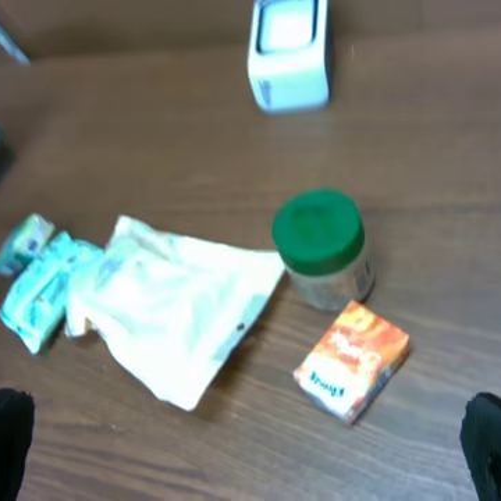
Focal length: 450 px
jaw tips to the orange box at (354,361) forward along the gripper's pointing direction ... 19 centimeters
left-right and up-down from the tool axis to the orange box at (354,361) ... right 7 centimeters; down 13 centimeters
